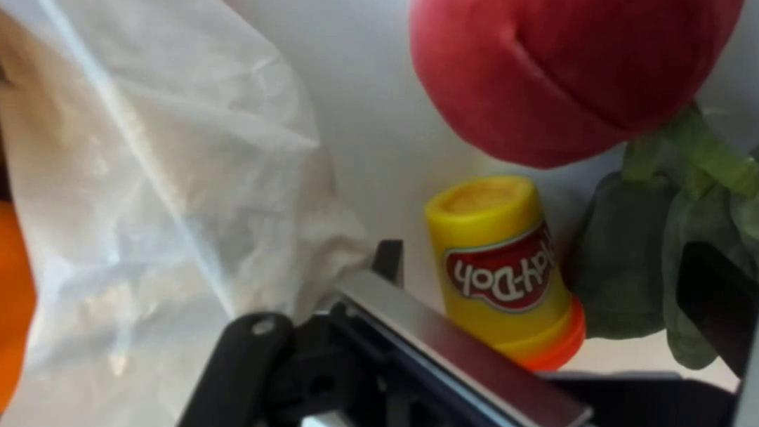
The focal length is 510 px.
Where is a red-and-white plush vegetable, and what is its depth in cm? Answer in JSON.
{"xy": [576, 36], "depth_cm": 10.1}
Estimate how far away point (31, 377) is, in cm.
15.0
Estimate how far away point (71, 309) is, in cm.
15.3
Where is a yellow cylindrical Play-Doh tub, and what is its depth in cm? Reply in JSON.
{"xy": [494, 261], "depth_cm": 15.5}
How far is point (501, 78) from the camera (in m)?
0.107
